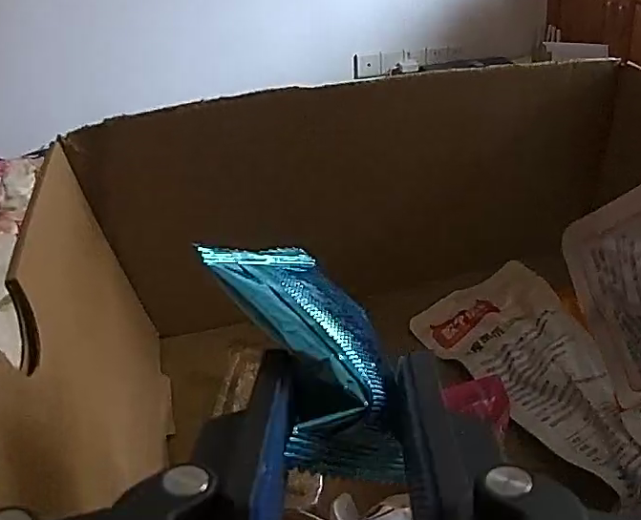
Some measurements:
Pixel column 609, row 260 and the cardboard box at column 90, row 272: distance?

~0.187 meters

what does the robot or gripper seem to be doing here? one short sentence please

it seems to be picking up or putting down a shiny blue packet at a cardboard box.

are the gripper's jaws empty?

no, they're holding something

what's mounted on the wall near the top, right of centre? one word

sockets

